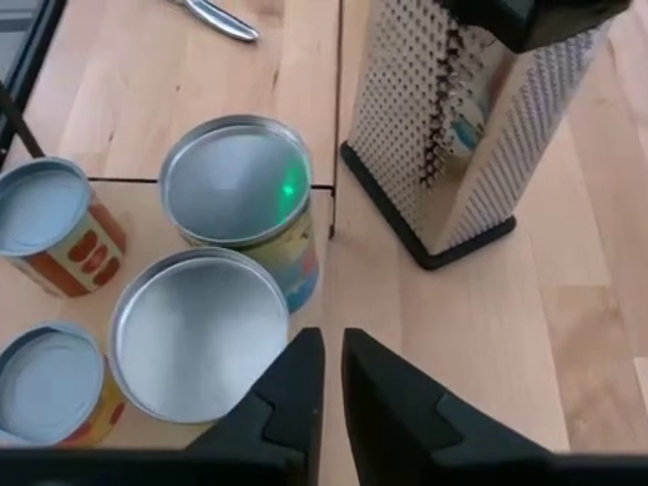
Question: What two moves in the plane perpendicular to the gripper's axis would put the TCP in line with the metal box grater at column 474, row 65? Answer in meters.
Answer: right by 0.074 m and up by 0.064 m

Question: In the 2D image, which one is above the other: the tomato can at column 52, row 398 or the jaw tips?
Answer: the jaw tips

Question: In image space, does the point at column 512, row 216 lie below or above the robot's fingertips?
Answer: above

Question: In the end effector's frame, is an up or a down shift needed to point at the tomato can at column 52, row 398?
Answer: down

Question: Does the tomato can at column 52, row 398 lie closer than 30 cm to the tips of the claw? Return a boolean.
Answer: true

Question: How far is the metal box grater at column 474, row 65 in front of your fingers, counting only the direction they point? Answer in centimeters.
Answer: 13.7 cm

